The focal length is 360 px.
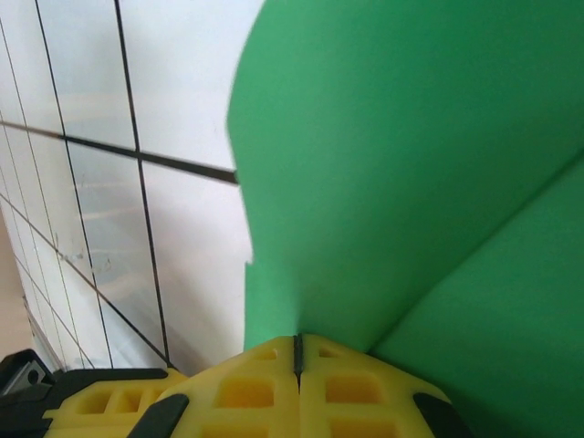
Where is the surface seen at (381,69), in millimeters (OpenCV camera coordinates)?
(15, -26, 60)

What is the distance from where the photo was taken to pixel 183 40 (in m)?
0.102

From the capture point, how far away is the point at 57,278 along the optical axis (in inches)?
13.31

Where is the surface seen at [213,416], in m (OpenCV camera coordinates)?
(-0.013, 0.031, 0.058)

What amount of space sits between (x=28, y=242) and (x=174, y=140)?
40.1 cm

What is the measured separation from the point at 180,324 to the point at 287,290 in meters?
0.082

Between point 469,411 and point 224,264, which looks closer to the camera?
point 469,411

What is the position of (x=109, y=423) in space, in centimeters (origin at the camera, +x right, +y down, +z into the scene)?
(-6.1, 6.7, 11.8)

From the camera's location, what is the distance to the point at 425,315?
6.8 cm

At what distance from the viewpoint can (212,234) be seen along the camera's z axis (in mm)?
117

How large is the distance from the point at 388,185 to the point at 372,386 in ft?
0.127

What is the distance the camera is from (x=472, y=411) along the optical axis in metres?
0.066

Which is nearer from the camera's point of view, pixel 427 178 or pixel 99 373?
pixel 427 178

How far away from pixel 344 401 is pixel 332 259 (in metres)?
0.029

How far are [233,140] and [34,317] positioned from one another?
642 mm

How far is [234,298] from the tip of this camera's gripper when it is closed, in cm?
3.3

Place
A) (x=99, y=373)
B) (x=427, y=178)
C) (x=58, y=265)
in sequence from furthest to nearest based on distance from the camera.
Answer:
(x=58, y=265) → (x=99, y=373) → (x=427, y=178)

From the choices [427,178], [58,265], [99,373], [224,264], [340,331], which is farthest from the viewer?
[58,265]

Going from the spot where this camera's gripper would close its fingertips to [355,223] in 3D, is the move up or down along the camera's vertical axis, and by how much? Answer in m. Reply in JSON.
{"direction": "up", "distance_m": 0.034}

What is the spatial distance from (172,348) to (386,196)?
0.464 feet

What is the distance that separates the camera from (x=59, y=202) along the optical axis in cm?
25.8

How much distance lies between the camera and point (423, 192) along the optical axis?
60 millimetres

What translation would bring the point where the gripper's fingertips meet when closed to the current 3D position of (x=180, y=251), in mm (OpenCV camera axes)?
(-44, -24, 43)

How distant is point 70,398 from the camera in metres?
0.127

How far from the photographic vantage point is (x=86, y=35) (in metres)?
0.151

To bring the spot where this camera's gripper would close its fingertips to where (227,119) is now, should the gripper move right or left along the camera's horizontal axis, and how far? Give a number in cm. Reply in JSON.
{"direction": "left", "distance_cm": 1.9}

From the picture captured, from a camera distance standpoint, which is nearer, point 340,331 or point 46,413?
point 340,331
